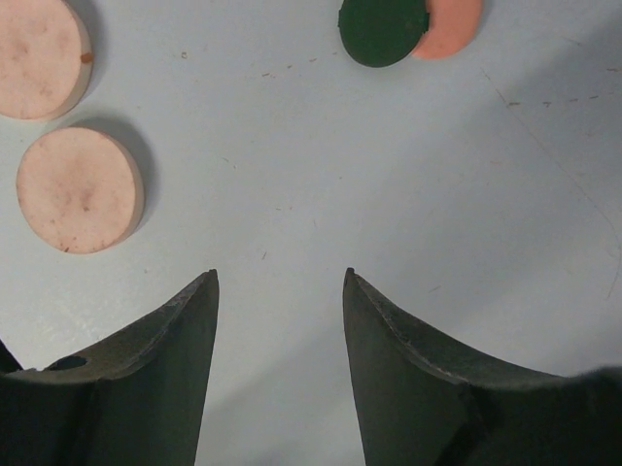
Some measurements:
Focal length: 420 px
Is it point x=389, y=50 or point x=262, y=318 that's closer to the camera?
Point x=389, y=50
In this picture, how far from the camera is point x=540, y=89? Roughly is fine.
27 cm
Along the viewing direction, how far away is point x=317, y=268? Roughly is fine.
29 cm
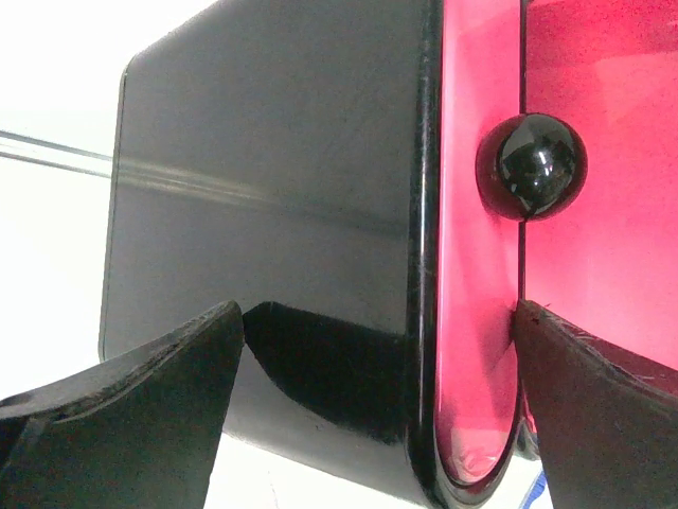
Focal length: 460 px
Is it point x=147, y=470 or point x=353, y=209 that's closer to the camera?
Point x=147, y=470
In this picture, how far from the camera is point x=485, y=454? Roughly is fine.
13 cm
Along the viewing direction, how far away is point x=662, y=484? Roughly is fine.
7 cm
